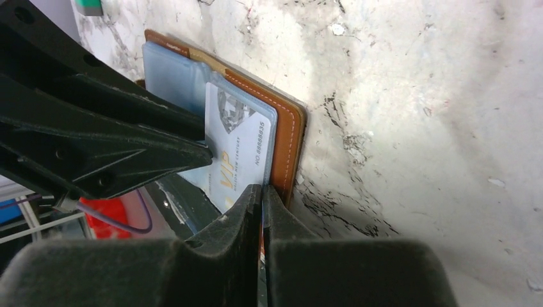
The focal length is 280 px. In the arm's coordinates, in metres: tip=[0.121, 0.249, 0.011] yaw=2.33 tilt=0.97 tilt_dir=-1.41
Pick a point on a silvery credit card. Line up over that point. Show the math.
Silvery credit card: at (239, 150)
Going straight down, the gripper lands at: (272, 186)
Error right in the picture ≈ -0.016 m
Error up in the picture ≈ 0.019 m
Picture right, in the arm's axes = (cos(yaw), sin(yaw)) = (cos(2.33), sin(2.33)) = (-0.688, 0.725)
Picture up, in the arm's axes = (-sin(yaw), cos(yaw)) = (-0.725, -0.688)
Move = error right × picture right + error up × picture up = -0.016 × (-0.688, 0.725) + 0.019 × (-0.725, -0.688) = (-0.003, -0.025) m
Target = tip + move = (0.121, 0.249) + (-0.003, -0.025) = (0.118, 0.224) m
Distance to move = √((-0.003)² + (-0.025)²) = 0.025 m
Lined up before the move (within 0.02 m)? 0.025 ≥ 0.02, so no
